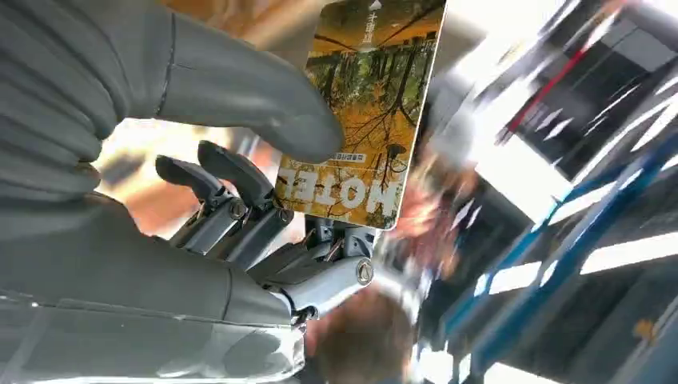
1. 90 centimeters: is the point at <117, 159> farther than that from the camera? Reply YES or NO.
NO.
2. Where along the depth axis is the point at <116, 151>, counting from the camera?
49.5 centimeters.
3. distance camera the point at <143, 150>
52.5 centimeters.
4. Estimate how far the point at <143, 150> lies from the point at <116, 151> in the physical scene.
3.8 centimeters.
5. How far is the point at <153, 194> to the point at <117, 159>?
9.9 centimeters.
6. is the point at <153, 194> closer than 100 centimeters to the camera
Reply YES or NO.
YES.
